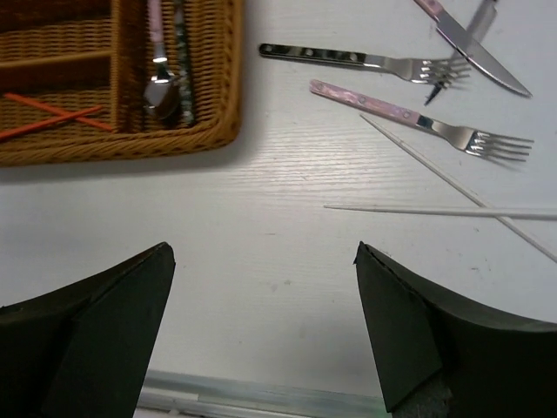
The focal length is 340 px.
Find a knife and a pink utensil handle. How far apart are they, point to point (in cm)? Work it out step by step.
Knife: at (451, 30), depth ≈ 33.9 cm
Pink utensil handle: at (366, 104), depth ≈ 34.3 cm
Offset across the image ≈ 11.2 cm
Depth offset = 34.3 - 33.9 = 0.4 cm
Straight-line distance = √(offset across the image² + depth offset²) = √(11.2² + 0.4²) = 11.2 cm
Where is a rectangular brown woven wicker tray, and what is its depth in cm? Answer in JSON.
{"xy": [105, 37], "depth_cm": 40.7}
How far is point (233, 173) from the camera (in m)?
0.373
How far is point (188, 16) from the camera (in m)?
0.386
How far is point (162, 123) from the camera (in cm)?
38.8
